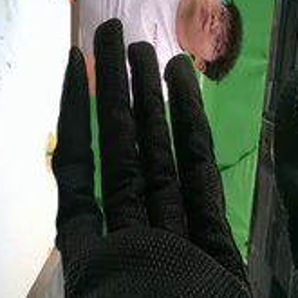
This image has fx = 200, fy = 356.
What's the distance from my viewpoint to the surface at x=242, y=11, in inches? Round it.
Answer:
53 inches
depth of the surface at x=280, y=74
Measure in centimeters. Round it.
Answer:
245 centimeters
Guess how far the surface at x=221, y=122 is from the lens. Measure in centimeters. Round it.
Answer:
152 centimeters
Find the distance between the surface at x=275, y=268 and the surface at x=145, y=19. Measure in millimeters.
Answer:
2383 millimeters
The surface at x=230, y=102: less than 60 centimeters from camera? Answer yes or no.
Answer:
no
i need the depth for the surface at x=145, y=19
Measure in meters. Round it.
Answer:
0.82 meters
